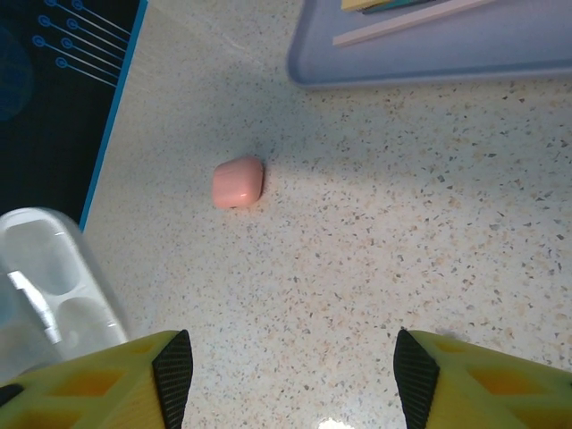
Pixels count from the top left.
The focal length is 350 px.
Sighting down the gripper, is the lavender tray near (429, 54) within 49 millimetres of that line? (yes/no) no
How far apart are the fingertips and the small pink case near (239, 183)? My estimate: 22.2 centimetres.
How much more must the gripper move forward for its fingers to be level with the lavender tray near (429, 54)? 17.4 centimetres forward.
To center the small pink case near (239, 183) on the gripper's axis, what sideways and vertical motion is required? Move 4.4 centimetres left and 3.5 centimetres down.
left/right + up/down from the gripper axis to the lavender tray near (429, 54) It's 8.7 centimetres right and 6.8 centimetres up.
